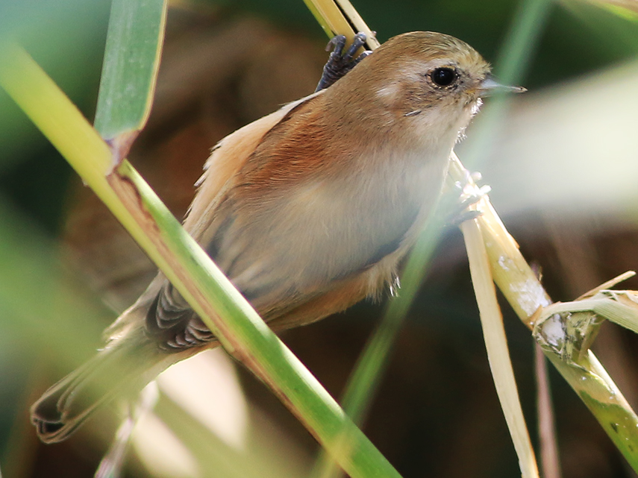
camera range to the small bird: 15.5 centimetres
the small bird width across: 3.6 centimetres
